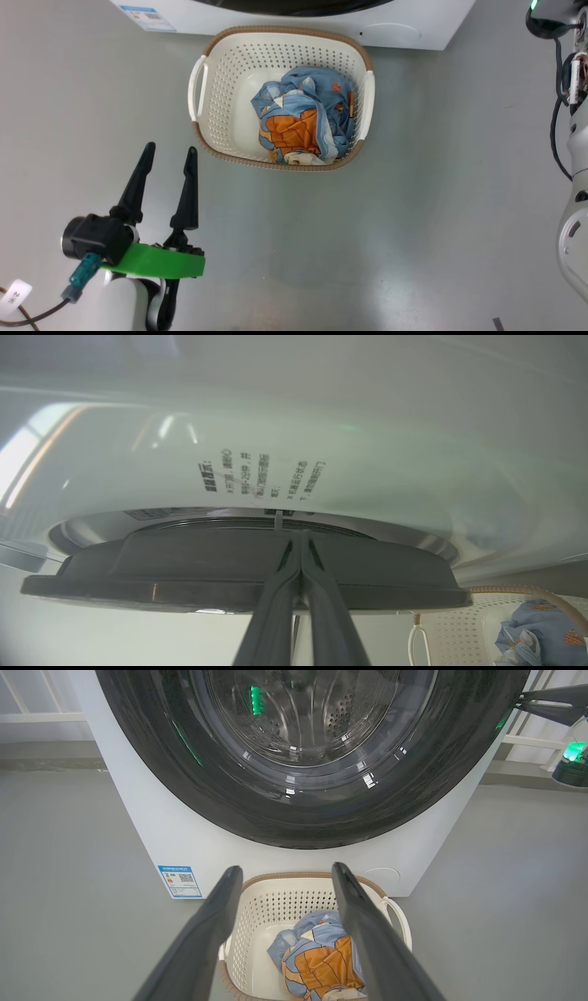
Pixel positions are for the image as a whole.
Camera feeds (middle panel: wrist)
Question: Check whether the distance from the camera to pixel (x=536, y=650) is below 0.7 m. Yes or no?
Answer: Yes

